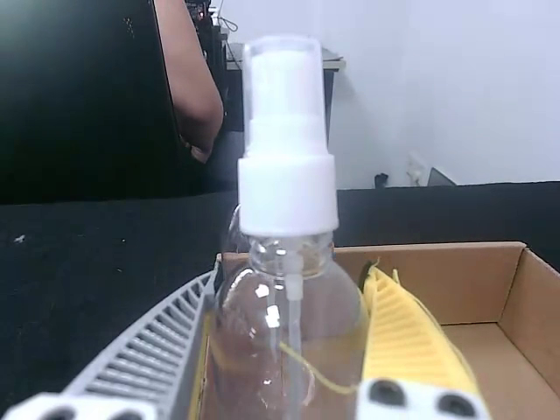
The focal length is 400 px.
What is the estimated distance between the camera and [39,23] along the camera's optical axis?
477 millimetres

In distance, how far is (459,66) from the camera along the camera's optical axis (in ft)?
3.530

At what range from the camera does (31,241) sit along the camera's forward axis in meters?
0.312

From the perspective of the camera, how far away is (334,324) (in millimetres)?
103

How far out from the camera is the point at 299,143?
96 mm

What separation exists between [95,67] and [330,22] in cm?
110.7

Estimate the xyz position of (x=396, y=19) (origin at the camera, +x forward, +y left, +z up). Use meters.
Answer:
(1.354, -0.428, 0.628)

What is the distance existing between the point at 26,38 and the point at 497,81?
0.950 metres

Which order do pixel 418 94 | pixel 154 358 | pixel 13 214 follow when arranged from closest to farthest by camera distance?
pixel 154 358 < pixel 13 214 < pixel 418 94

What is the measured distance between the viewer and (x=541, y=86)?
0.813 m

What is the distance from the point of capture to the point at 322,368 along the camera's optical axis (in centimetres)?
10.2

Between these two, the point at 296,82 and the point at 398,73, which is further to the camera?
the point at 398,73

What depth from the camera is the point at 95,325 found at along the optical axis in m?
0.234

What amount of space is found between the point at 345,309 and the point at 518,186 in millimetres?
380

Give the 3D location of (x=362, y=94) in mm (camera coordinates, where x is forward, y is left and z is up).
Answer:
(1474, -341, 410)

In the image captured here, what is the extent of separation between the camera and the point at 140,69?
529 millimetres

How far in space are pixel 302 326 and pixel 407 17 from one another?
1.470m

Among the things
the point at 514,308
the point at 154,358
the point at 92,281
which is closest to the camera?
the point at 154,358

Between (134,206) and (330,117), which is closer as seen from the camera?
(134,206)

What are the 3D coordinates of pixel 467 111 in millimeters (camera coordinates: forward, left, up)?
(1062, -524, 248)

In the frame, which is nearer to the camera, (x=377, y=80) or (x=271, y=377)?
(x=271, y=377)

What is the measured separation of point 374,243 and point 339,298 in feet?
0.708

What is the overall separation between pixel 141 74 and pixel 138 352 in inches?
20.10
